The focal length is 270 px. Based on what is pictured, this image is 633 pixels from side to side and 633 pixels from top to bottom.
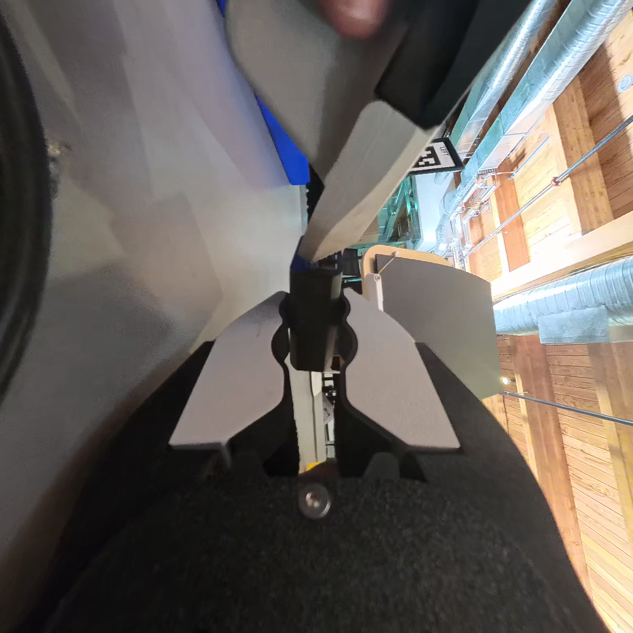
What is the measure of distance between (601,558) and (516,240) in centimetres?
405.4

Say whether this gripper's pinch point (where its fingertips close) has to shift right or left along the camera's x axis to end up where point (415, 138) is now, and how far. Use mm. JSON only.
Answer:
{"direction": "right", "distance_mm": 22}

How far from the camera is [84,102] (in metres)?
0.079

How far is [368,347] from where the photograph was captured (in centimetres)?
9.2

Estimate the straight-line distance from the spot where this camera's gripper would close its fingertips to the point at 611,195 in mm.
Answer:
4072

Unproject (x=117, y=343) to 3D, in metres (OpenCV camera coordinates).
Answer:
(-0.062, 0.008, 0.083)

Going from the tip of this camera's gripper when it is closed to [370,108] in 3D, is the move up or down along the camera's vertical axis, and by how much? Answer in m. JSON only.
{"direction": "up", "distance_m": 0.035}

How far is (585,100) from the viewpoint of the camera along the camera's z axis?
2862 millimetres

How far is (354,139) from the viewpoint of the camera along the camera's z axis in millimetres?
62

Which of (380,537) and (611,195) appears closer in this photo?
(380,537)

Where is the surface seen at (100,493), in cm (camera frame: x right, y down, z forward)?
(-4.3, 3.6, 5.3)

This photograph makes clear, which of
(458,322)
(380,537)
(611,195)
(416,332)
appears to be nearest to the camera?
(380,537)

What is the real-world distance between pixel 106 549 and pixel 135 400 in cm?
5.3

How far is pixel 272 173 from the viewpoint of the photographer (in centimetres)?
31.8

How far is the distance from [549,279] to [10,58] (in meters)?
4.019

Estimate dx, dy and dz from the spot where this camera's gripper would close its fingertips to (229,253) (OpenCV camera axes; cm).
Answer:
(-5.6, -3.2, 3.1)

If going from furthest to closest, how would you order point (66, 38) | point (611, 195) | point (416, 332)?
1. point (611, 195)
2. point (416, 332)
3. point (66, 38)

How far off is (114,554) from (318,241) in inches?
3.33

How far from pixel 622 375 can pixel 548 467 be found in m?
1.797

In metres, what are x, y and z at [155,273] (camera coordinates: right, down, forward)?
(-0.062, -0.017, 0.102)

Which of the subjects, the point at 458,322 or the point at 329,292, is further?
the point at 458,322

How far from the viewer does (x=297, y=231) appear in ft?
1.527

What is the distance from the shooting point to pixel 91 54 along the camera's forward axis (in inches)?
3.24

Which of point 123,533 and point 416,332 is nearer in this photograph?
point 123,533

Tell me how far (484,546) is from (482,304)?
0.720 meters

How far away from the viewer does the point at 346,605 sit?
0.125 ft

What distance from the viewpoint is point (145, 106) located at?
105 millimetres
